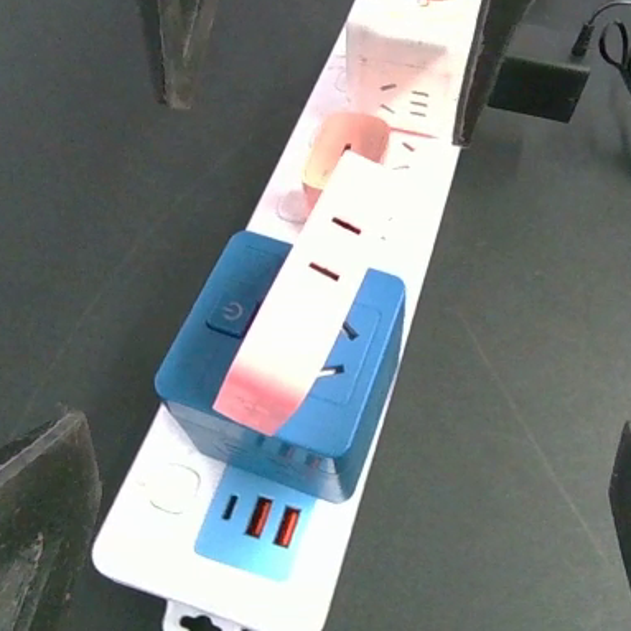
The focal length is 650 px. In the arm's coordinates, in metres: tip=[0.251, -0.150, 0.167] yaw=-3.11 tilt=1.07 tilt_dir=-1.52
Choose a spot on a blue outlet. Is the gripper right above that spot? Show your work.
Blue outlet: pixel (257, 519)
Where the gripper would land: (377, 604)
Gap right in the image ~ -0.038 m
Gap up in the image ~ 0.021 m
Image right, in the arm's axes = (cos(yaw), sin(yaw)) = (cos(-3.11), sin(-3.11)) = (-1.000, -0.032)
Image up, in the arm's axes = (-sin(yaw), cos(yaw)) = (0.032, -1.000)
Move = gap right * image right + gap up * image up = -0.038 * (-1.000, -0.032) + 0.021 * (0.032, -1.000) = (0.039, -0.020) m
New position = tip + move = (0.251, -0.150) + (0.039, -0.020) = (0.290, -0.170) m
Length of the move = sqrt(0.039**2 + (-0.020)**2) = 0.044 m
Lined up (within 0.02 m)? 0.044 >= 0.02, so no
